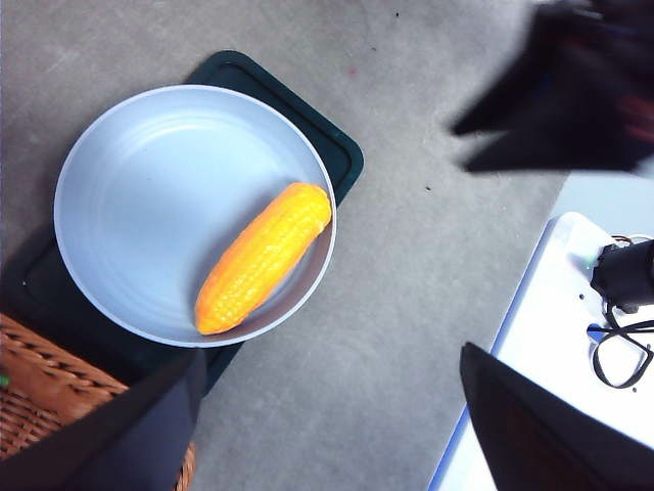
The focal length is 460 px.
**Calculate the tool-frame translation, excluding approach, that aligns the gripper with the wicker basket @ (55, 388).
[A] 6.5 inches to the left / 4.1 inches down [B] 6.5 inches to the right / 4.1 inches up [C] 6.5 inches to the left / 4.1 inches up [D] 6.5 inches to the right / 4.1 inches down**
[A]

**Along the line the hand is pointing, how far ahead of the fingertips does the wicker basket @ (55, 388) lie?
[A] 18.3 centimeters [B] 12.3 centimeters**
[B]

